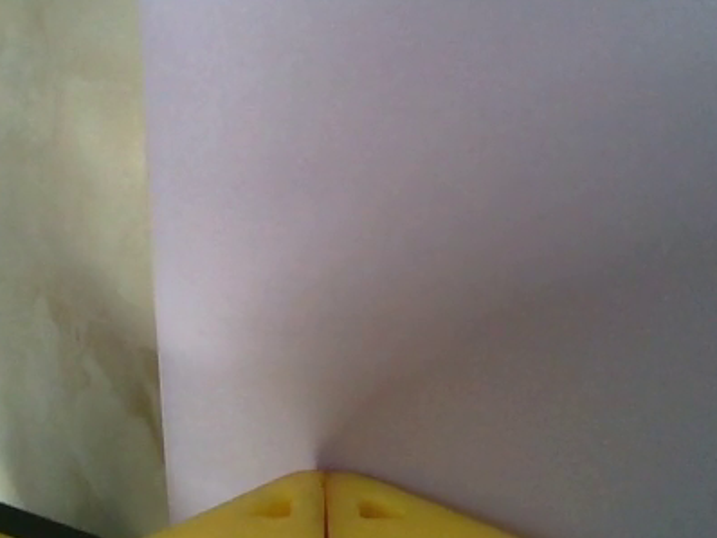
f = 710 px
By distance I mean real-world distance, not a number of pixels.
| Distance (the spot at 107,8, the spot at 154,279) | 5 cm |
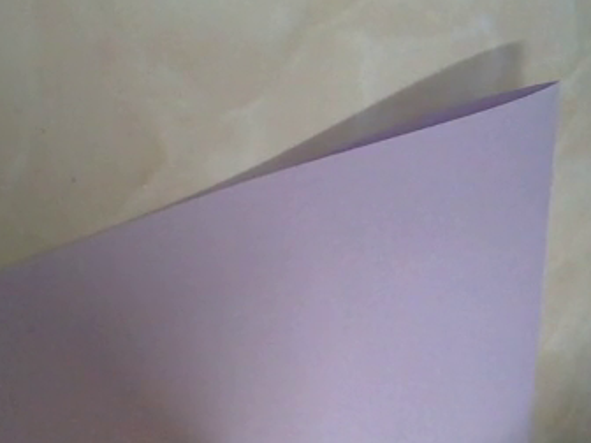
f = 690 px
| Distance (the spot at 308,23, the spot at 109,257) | 3 cm |
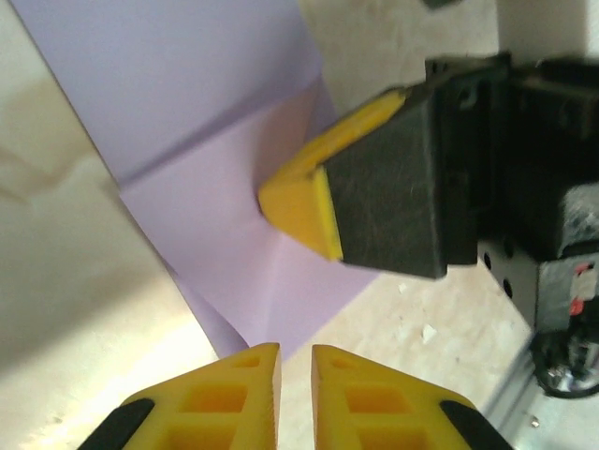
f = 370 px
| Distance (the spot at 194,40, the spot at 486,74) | 9 cm |
